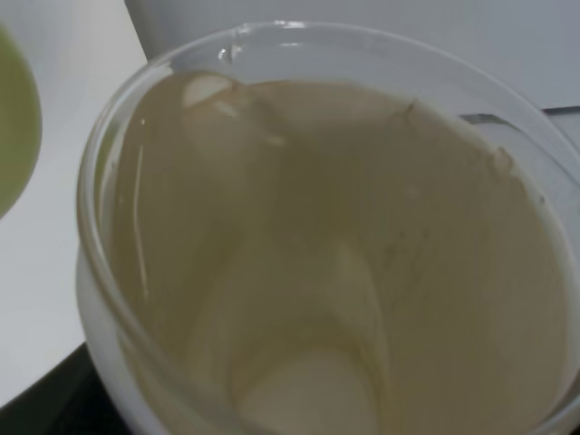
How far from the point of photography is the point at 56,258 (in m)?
0.28

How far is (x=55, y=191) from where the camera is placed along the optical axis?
273mm

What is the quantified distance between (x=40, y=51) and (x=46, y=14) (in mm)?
19

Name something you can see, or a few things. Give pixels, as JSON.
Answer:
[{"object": "cup", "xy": [326, 235]}, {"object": "pale green tumbler", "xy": [14, 118]}]

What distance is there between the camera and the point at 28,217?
10.31 inches

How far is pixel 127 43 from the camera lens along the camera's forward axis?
1.022ft

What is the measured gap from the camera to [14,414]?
0.08 m

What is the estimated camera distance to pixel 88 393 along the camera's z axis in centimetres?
8.6

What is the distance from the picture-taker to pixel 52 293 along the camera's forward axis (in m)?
0.27

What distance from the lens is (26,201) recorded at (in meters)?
0.26

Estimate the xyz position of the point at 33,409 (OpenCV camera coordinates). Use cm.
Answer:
(-3.6, 2.7, 7.9)

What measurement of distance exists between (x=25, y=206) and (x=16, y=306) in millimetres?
47

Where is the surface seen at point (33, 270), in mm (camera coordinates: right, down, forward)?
(-123, 25, 265)
